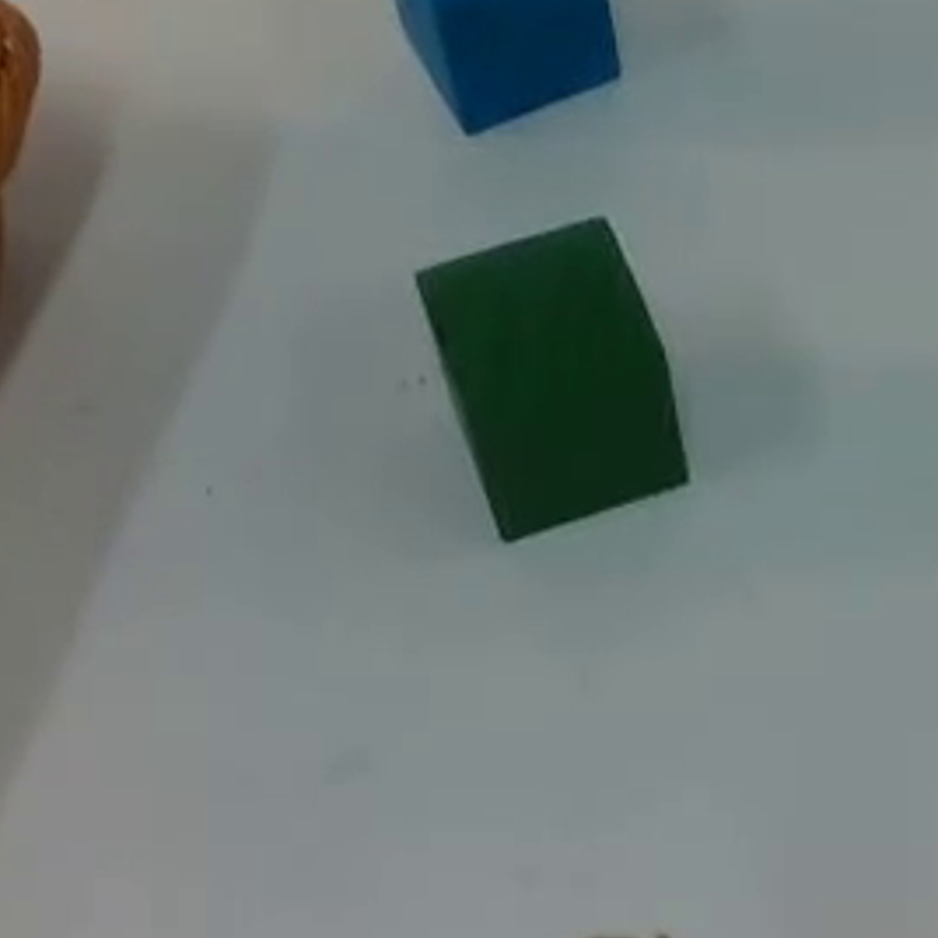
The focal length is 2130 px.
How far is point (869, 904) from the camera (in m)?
0.455
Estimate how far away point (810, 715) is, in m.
0.483
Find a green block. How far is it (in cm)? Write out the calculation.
Position in the image: (551, 355)
Edges: (514, 244), (602, 509)
Apparent size = √((602 - 514)² + (509 - 244)²) = 279 px
Physical size ≈ 6.7 cm
Depth = focal length × physical size / apparent size = 2130 × 6.7 / 279 = 51.2 cm
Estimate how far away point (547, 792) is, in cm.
47.7
